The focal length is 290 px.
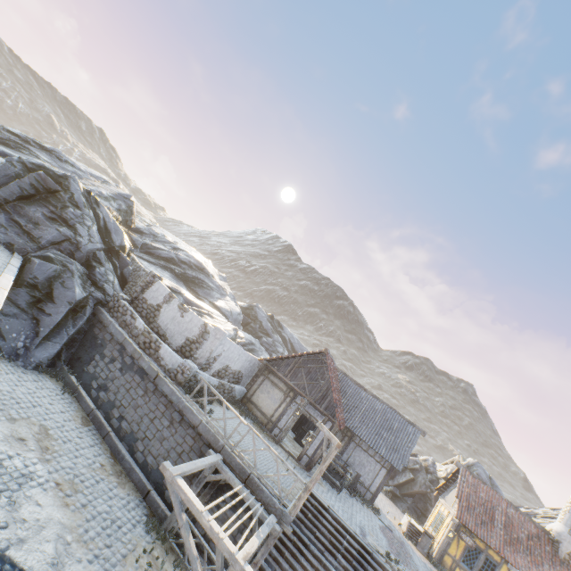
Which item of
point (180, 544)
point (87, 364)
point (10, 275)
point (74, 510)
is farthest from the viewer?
point (87, 364)

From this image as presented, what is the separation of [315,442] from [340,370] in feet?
27.5

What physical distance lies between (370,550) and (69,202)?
897 inches

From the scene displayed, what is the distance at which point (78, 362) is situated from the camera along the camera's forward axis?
1436 centimetres

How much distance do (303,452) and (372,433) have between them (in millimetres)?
6500

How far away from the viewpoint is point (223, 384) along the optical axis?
1600cm

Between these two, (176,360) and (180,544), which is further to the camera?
(176,360)

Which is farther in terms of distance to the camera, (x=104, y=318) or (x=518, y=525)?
(x=518, y=525)

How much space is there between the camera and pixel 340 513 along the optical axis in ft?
45.0

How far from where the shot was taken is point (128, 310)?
15.6 m

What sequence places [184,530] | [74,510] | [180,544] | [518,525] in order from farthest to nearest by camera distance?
[518,525], [180,544], [74,510], [184,530]

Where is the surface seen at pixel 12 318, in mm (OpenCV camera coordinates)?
(-12068, 1442, 12641)

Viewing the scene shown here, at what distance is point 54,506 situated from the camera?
8.39m

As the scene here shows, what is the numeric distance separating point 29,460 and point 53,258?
9179mm

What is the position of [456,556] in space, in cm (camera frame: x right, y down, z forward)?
(1020, 1617, 1705)

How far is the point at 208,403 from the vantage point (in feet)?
46.5

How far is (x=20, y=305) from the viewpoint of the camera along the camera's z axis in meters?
12.9

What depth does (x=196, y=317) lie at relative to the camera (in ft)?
50.9

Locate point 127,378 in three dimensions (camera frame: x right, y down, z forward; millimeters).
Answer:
(-7553, 4447, 13617)

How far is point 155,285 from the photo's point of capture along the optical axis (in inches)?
671

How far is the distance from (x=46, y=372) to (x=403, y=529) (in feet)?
76.3

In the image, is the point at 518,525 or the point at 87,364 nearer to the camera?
the point at 87,364

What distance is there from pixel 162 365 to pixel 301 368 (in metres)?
8.00
